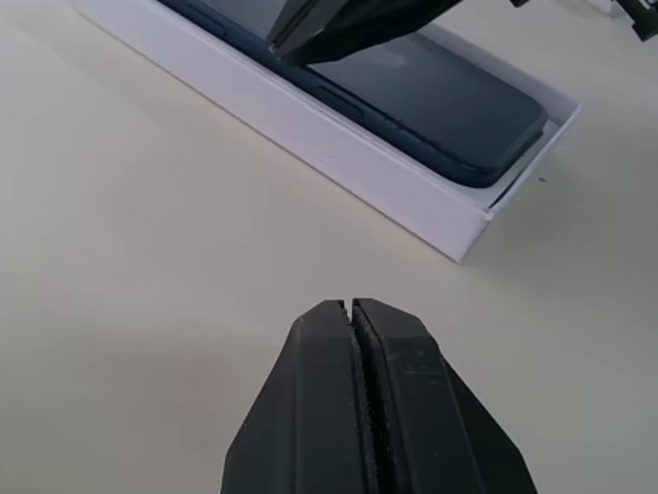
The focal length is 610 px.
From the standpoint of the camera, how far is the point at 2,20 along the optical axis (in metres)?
0.224

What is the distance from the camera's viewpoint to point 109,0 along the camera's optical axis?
0.218 metres

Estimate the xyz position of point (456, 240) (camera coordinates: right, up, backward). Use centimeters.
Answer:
(3.8, 0.2, -18.6)

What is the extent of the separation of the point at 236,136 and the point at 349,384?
15.4 cm

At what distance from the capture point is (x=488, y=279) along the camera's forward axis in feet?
0.640

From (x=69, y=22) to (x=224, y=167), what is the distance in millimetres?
98

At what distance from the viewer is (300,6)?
6.95 inches

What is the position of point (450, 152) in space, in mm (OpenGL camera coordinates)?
(35, 27, -178)

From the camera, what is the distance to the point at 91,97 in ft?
0.676

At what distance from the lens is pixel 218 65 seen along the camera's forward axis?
0.667ft

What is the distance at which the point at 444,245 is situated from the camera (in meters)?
0.190

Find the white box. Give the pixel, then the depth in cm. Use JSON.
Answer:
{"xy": [308, 141], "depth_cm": 19.8}

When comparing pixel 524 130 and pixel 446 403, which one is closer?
pixel 446 403

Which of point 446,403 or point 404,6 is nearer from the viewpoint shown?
point 446,403

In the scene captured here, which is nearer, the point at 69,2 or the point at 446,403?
the point at 446,403

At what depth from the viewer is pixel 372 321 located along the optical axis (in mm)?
82

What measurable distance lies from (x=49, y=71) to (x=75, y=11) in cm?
4.2

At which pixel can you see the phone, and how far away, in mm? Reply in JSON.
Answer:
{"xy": [415, 80], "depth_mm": 202}

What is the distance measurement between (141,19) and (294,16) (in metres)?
0.068
